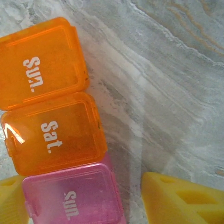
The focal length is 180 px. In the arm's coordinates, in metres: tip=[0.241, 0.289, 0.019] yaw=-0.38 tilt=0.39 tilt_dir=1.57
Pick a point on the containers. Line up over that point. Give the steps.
Containers: pixel (52, 121)
Where the gripper would land: (87, 181)
Gap right in the picture ≈ -0.010 m
Gap up in the picture ≈ 0.034 m
Picture right, in the arm's axes = (cos(yaw), sin(yaw)) = (cos(-0.38), sin(-0.38)) = (0.929, -0.371)
Picture up, in the arm's axes = (-sin(yaw), cos(yaw)) = (0.371, 0.929)
Move = gap right * picture right + gap up * picture up = -0.010 * (0.929, -0.371) + 0.034 * (0.371, 0.929) = (0.003, 0.035) m
New position = tip + move = (0.241, 0.289) + (0.003, 0.035) = (0.244, 0.324) m
Length of the move = sqrt(0.003^2 + 0.035^2) = 0.035 m
Lined up before the move (within 0.02 m)? 0.035 >= 0.02, so no
